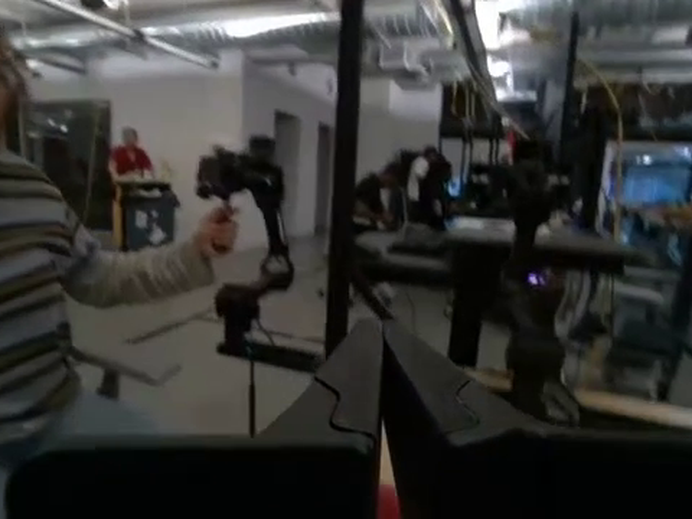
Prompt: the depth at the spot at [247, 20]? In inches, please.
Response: About 175.8in

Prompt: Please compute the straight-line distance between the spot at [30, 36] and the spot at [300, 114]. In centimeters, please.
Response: About 302.6cm

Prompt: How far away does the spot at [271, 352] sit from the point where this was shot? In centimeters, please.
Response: About 99.6cm

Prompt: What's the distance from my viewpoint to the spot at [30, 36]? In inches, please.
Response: About 193.1in

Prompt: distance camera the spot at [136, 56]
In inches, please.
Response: About 206.1in

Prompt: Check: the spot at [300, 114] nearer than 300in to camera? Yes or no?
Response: Yes

